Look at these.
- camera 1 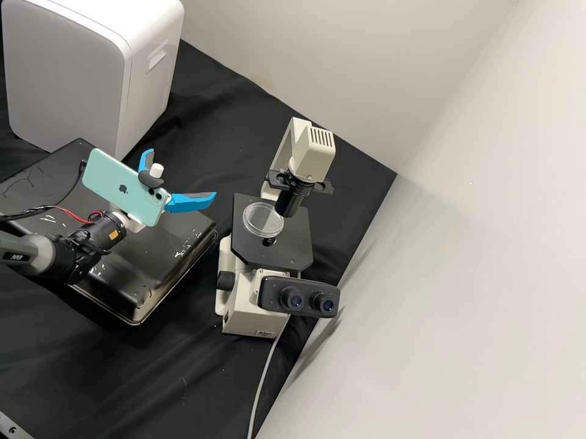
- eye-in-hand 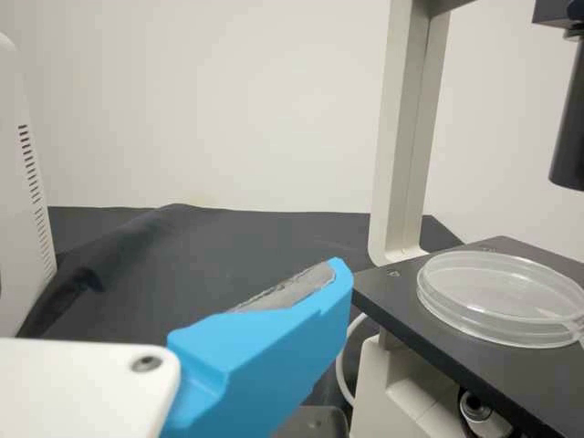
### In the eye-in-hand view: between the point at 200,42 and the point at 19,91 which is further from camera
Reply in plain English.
Of the point at 200,42 and the point at 19,91, the one sitting further away is the point at 200,42.

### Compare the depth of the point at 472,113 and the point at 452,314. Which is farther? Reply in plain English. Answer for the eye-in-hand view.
Of the two, the point at 472,113 and the point at 452,314, the farther is the point at 472,113.

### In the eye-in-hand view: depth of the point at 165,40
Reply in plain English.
The distance between the lens and the point at 165,40 is 943 millimetres.

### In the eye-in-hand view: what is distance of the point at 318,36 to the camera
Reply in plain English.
The point at 318,36 appears at a camera distance of 920 millimetres.

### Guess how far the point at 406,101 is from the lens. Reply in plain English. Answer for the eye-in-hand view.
Judging by eye, the point at 406,101 is 299 millimetres from the camera.

